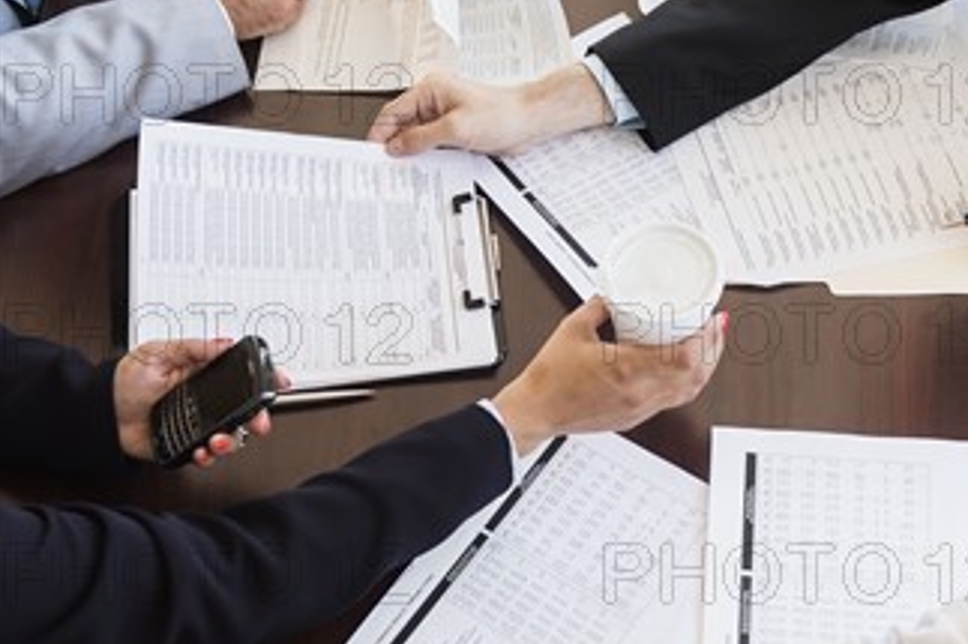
1. How long is the clipboard at (x=313, y=253) at its longest point? Reply in plain English.
Estimated 0.9 feet.
2. What's the camera depth reading for the paper with data columns at (x=543, y=600)? Reply in plain English.
Estimated at 5.3 feet.
3. Give me the range from the camera to the clipboard at (x=313, y=253). Reply in plain English.
About 5.8 feet.
